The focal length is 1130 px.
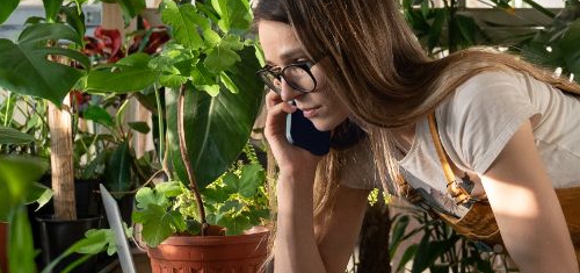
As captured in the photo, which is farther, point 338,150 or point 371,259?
point 371,259

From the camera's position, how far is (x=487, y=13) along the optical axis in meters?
3.18

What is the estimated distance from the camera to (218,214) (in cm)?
211

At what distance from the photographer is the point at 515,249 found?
1551mm

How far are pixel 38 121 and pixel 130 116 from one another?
1.69 feet

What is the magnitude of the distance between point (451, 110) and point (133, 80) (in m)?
0.63

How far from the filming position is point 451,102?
1621mm

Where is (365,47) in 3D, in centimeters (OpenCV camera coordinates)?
(11, -13, 165)

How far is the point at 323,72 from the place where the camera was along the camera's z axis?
65.1 inches

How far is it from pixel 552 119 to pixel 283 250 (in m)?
0.52

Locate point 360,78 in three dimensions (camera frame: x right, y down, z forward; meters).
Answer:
(0.10, -0.08, 1.65)

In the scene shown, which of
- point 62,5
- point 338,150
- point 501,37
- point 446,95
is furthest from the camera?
point 501,37

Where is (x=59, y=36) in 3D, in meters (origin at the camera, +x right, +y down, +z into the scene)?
(-0.39, -0.17, 1.97)

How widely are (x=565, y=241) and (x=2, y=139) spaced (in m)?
0.99

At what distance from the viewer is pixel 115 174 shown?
2.83m

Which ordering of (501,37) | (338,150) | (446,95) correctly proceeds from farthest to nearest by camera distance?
(501,37) > (338,150) > (446,95)

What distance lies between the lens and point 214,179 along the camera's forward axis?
206 cm

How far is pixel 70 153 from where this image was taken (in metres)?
2.62

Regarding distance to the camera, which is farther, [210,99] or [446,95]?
[210,99]

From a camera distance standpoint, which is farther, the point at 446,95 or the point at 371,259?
the point at 371,259

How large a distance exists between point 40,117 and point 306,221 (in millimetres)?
1049

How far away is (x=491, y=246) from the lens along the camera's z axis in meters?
1.96

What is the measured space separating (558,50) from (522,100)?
4.16 ft
